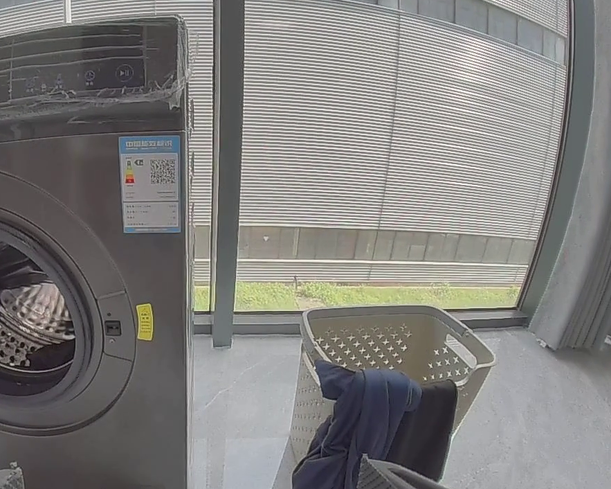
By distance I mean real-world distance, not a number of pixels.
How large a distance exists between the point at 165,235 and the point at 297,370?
0.859 meters

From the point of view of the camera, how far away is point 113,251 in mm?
377

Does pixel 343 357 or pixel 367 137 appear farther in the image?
pixel 367 137

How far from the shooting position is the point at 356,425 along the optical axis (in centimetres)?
55.7

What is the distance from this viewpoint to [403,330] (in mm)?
896

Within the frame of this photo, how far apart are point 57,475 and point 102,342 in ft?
1.141

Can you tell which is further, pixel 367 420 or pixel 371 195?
pixel 371 195

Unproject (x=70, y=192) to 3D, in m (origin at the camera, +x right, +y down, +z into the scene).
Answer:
(-0.255, -0.066, 0.342)

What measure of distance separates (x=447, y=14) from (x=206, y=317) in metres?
1.382

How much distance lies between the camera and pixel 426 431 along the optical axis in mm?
633

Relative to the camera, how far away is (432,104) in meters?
1.291

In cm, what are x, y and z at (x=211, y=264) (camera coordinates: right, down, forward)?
(-30.3, 6.4, 115.2)

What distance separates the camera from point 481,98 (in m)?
1.342

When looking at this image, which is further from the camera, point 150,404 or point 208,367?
point 208,367

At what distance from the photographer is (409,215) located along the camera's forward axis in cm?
140.9

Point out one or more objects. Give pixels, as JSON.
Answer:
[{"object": "drum", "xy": [5, 314]}]

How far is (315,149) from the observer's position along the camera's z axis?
4.004 feet

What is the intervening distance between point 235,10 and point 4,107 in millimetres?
775
